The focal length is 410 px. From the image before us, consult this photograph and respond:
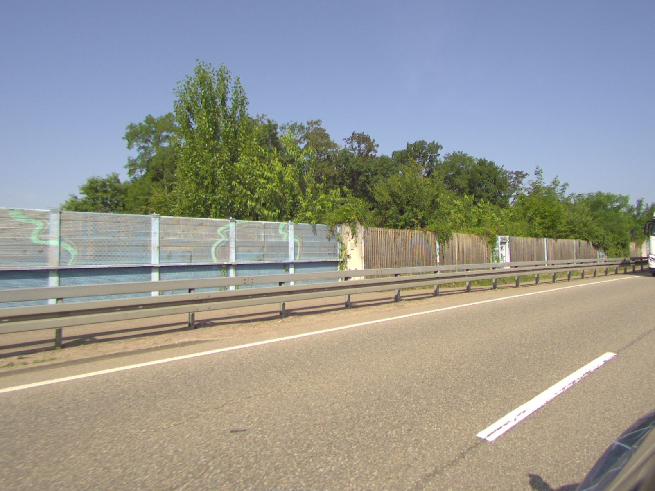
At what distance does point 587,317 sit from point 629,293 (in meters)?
5.90

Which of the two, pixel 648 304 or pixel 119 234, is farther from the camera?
pixel 648 304

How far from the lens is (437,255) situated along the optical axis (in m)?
17.3

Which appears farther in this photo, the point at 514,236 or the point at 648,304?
the point at 514,236

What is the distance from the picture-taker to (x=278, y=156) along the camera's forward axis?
13371 millimetres

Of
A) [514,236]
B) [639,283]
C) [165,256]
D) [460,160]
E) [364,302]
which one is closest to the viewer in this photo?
[165,256]

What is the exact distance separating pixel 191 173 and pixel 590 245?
96.0 feet

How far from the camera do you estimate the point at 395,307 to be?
9719 millimetres

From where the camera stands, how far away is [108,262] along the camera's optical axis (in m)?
8.33

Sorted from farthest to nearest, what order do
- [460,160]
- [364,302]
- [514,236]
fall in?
1. [460,160]
2. [514,236]
3. [364,302]

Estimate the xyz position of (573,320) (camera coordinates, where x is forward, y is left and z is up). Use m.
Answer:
(8.32, -4.79, -1.42)

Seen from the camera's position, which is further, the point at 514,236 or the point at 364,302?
the point at 514,236

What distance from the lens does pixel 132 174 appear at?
3646 cm

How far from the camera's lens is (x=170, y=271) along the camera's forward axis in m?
9.22

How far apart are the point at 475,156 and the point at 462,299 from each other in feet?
188

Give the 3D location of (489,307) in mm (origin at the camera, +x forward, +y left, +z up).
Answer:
(10107, -3884, -1428)

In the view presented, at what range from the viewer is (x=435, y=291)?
522 inches

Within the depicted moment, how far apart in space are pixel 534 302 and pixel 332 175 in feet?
131

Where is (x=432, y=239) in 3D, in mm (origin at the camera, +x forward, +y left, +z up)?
(17103, -4319, 242)

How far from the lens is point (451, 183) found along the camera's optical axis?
6244cm

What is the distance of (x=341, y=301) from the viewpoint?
417 inches

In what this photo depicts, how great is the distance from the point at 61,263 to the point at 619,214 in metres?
43.0

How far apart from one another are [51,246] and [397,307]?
7.45 metres
